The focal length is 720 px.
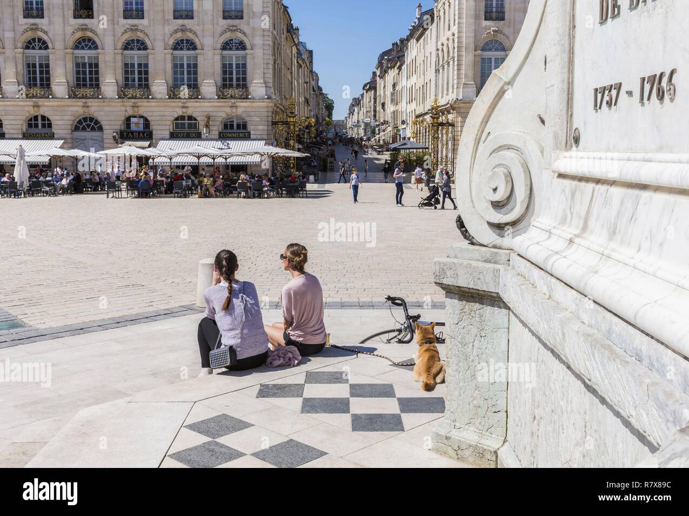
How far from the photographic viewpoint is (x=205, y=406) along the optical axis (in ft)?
17.0

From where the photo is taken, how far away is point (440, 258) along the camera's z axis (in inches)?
176

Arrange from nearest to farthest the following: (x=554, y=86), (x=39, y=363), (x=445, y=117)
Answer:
(x=554, y=86)
(x=39, y=363)
(x=445, y=117)

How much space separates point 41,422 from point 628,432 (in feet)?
14.7

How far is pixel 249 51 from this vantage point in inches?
1880

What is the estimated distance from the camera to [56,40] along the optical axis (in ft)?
155

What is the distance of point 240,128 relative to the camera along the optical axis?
48524mm

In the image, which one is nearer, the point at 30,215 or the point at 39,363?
the point at 39,363

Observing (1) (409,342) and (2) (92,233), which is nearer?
(1) (409,342)

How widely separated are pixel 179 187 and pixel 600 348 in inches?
1339

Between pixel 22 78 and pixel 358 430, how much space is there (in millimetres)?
49565

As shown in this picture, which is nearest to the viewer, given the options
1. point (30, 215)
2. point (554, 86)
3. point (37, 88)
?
point (554, 86)

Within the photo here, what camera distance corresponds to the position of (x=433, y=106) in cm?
4870

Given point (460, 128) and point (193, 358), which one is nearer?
point (193, 358)

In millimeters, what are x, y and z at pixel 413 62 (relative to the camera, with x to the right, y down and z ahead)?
(7488, -21151, 77850)

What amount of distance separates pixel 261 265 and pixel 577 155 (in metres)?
9.98

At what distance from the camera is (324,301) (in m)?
9.80

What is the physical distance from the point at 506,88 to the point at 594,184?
1.41 meters

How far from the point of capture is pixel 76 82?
47.8 metres

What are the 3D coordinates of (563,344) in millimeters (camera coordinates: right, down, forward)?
(859, 340, 2814)

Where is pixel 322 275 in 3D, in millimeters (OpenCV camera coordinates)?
(-366, 290, 11868)

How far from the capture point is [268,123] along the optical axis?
48.6 metres

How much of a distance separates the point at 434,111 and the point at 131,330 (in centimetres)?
4273
